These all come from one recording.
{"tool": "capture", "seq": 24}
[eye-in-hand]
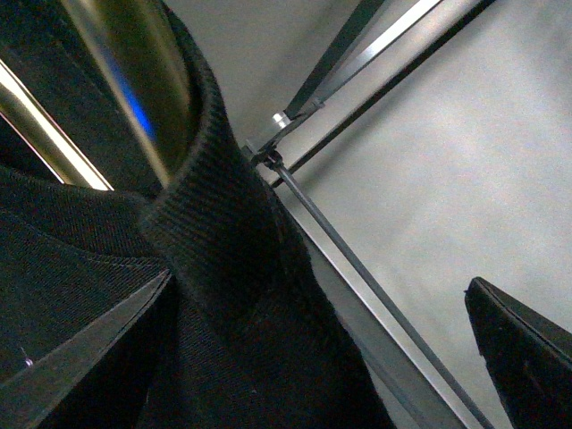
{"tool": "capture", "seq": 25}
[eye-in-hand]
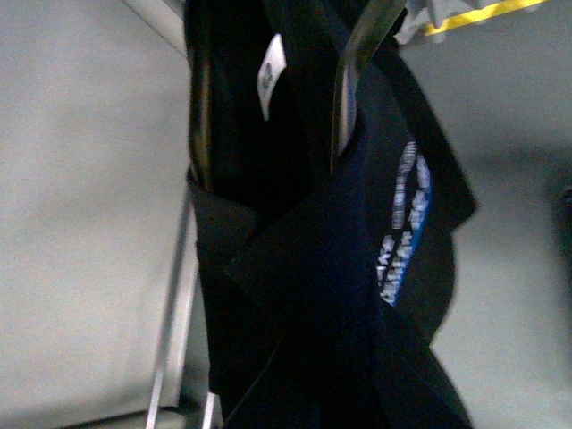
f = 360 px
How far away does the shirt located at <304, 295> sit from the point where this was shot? From the lens, the shirt located at <304, 295> is about 0.065 m away.
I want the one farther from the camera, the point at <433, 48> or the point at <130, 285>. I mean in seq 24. Ranking the point at <433, 48> and the point at <130, 285> by depth, the farther comes out as the point at <433, 48>.
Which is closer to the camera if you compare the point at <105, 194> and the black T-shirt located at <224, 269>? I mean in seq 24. Depth-wise, of the point at <105, 194> and the black T-shirt located at <224, 269>, the nearer is the black T-shirt located at <224, 269>.
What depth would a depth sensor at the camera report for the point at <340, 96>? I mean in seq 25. The range from the camera to the point at <340, 96> is 0.084 m.
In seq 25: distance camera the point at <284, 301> In camera coordinates, the point at <284, 301> has a depth of 0.066 m.
